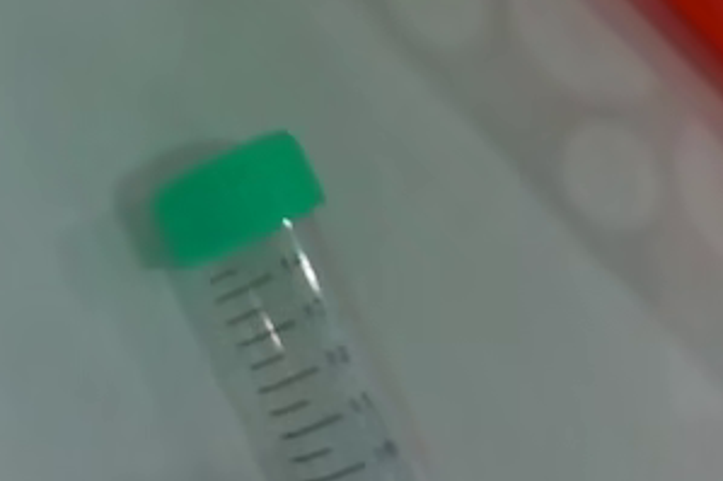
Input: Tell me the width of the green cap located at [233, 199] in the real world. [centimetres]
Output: Best guess: 1.1 centimetres.
